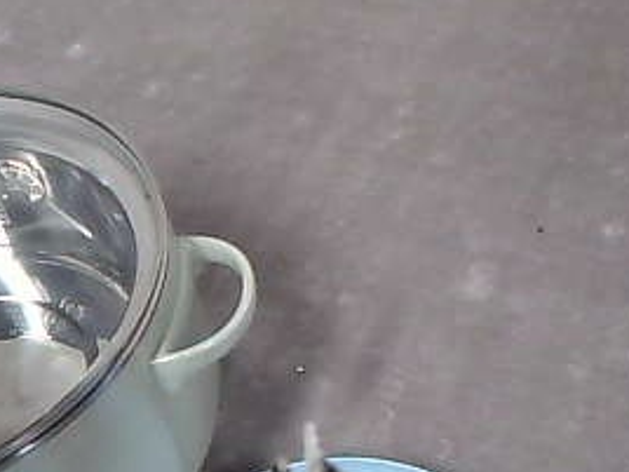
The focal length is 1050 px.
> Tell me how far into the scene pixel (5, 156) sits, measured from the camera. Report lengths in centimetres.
51.5 cm
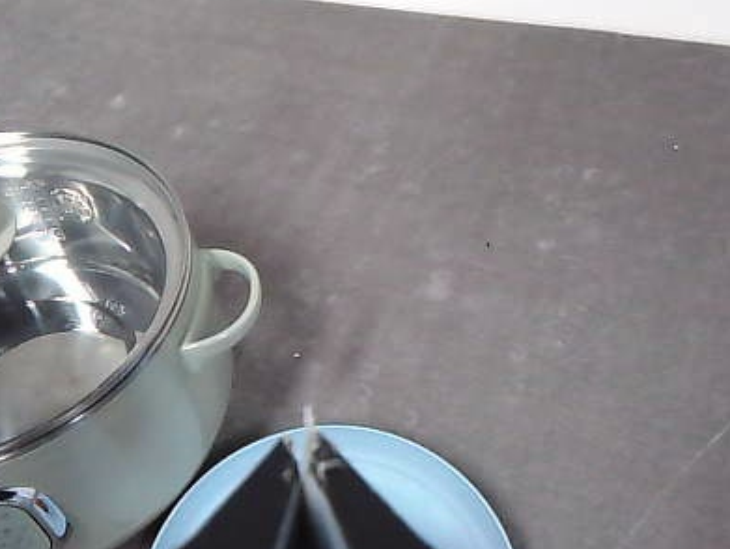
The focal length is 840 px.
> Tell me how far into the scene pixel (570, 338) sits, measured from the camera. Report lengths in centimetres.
56.4 cm
